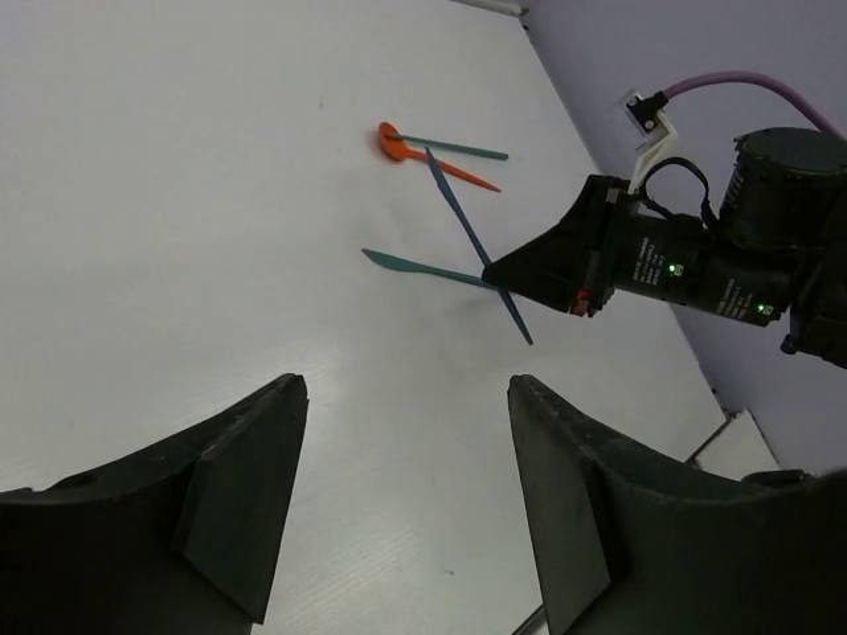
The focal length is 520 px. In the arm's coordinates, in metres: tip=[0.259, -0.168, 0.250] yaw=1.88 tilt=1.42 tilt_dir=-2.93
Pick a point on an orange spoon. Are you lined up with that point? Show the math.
Orange spoon: at (395, 148)
Spot straight below the gripper: (217, 504)
Error right in the picture ~ 0.108 m
Error up in the picture ~ 0.359 m
Picture right, in the arm's axes = (cos(yaw), sin(yaw)) = (cos(1.88), sin(1.88)) = (-0.304, 0.953)
Picture up, in the arm's axes = (-sin(yaw), cos(yaw)) = (-0.953, -0.304)
Move = error right * picture right + error up * picture up = 0.108 * (-0.304, 0.953) + 0.359 * (-0.953, -0.304) = (-0.375, -0.006) m
Target = tip + move = (0.259, -0.168) + (-0.375, -0.006) = (-0.116, -0.174) m
Distance to move = sqrt((-0.375)**2 + (-0.006)**2) = 0.375 m
Lined up (within 0.02 m)? 0.375 >= 0.02, so no
